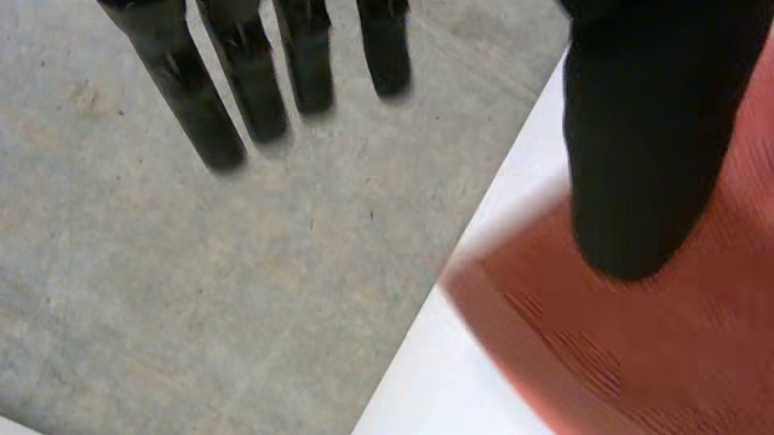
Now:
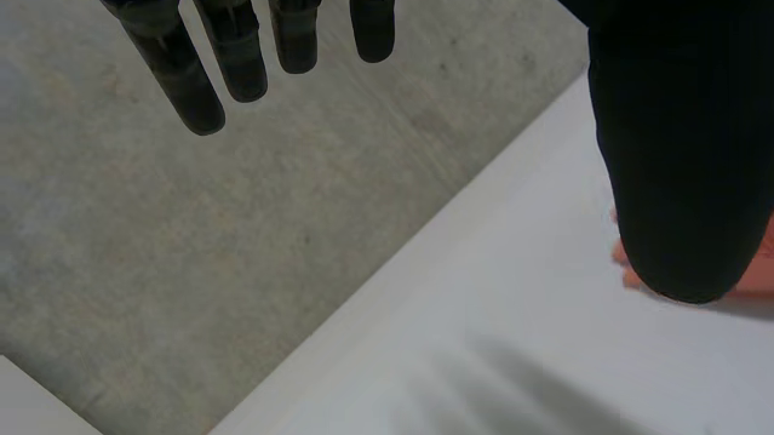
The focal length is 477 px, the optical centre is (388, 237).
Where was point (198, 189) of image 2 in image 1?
[226, 194]
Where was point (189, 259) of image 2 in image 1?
[242, 280]
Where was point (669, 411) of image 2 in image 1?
out of view
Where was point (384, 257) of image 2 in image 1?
[470, 208]
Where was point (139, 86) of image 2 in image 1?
[121, 94]
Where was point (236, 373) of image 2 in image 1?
[338, 397]
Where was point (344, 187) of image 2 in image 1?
[395, 137]
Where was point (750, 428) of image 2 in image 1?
out of view
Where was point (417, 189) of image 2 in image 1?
[484, 112]
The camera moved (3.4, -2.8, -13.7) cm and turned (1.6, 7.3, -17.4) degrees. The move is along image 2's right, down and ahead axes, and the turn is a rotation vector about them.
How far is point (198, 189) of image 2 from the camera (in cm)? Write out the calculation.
Same point in image 1: (226, 194)
Lens distortion: small
Corrected for the turn = (226, 194) rotated by (-1.6, -7.3, 17.4) degrees = (176, 147)
Shift in y = 147 - 189 = -42 px
Pixels from centre = 147 - 237 = -90 px
Depth = (focal length * move down - pixels from centre * move ahead) / shift = (477 * (-2.8) - (-90) * (-13.7)) / (-42) = (-1335.6 - 1233) / (-42) = -2568.6 / (-42) = 61.2 cm
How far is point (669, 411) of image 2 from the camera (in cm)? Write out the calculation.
Same point in image 1: out of view, so can't triangulate
Estimated depth ~ 20.6 cm
